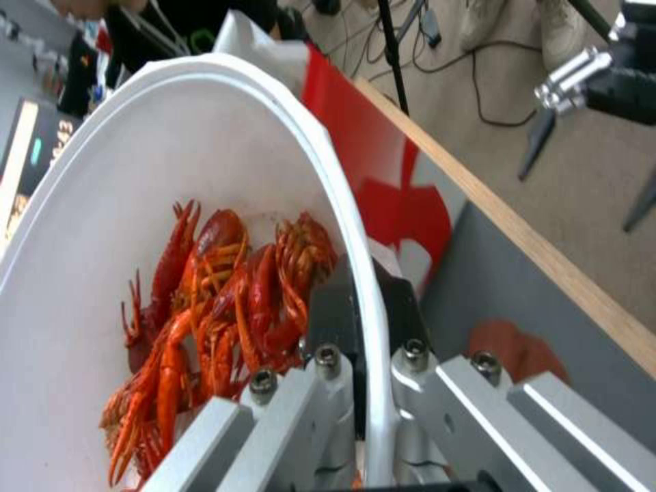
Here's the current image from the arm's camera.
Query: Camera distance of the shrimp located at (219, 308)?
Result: 18.6 cm
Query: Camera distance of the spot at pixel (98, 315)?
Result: 22.8 cm
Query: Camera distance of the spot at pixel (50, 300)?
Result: 21.3 cm
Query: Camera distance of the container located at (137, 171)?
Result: 21.3 cm
